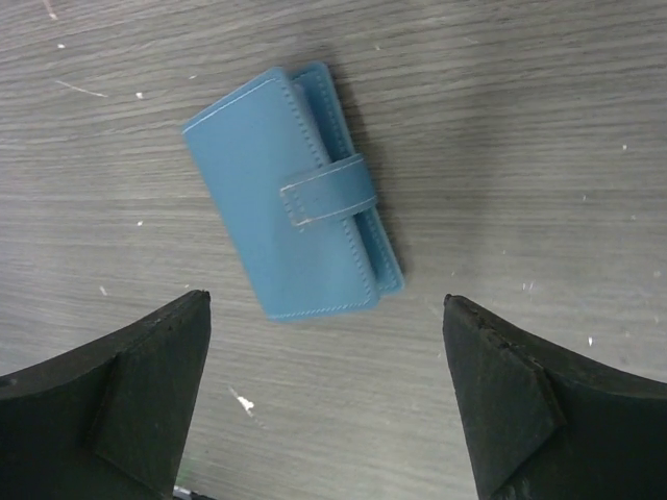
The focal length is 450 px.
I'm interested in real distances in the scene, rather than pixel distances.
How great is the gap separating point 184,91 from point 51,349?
25.3 cm

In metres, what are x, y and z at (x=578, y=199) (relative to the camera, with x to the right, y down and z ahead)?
(0.092, -0.019, 0.167)

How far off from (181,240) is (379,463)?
0.17m

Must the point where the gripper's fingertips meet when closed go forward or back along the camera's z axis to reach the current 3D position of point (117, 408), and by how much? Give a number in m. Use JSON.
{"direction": "back", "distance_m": 0.062}

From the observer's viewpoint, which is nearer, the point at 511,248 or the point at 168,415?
the point at 168,415

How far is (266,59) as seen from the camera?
196mm

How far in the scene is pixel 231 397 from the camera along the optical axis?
28.4 centimetres

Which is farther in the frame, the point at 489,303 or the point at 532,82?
the point at 489,303

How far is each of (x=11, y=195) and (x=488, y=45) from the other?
309 mm

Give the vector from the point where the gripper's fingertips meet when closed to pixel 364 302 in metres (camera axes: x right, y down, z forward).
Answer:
(0.016, 0.004, 0.044)

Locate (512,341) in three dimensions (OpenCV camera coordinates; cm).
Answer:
(4.0, 2.0, 10.1)

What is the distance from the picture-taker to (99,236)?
280 millimetres

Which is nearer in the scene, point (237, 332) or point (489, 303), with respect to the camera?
point (489, 303)

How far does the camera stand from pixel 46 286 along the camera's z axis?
1.060ft

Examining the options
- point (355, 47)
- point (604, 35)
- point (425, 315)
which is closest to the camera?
point (604, 35)

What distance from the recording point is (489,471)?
110mm

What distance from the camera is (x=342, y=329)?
231mm

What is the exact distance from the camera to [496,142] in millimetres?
172

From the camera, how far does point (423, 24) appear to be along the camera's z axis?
6.58 inches

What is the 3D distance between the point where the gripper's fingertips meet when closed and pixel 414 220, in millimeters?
68

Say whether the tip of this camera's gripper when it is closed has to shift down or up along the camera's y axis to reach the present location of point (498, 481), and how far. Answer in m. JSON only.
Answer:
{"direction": "down", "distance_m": 0.035}

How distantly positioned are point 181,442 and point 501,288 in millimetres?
137

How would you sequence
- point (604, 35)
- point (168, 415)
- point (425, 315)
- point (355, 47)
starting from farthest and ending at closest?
point (425, 315), point (355, 47), point (604, 35), point (168, 415)

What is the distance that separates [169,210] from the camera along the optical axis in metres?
0.25

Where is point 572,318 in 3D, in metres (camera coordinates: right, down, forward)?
(0.098, 0.028, 0.183)

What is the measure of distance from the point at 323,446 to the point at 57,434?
0.724ft
